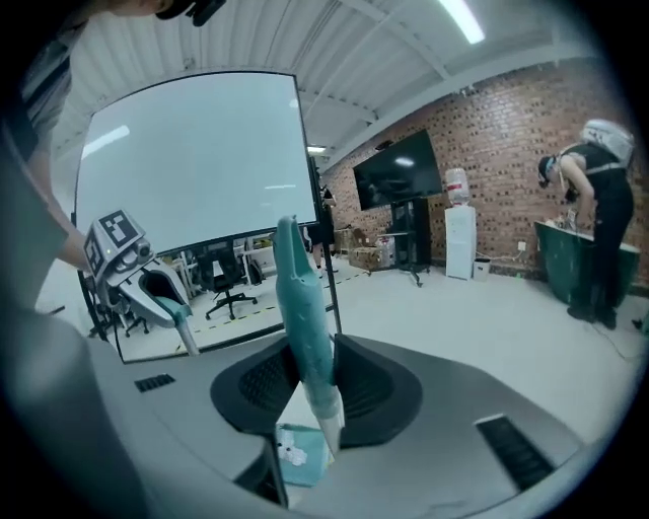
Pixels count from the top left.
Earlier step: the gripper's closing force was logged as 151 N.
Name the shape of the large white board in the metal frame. Rectangular
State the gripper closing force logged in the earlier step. The logged gripper closing force was 151 N.
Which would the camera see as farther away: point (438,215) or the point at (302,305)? point (438,215)
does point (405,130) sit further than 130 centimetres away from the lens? yes
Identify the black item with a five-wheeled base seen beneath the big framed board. An office chair
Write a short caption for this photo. Wrist-camera view of a brick-walled workshop
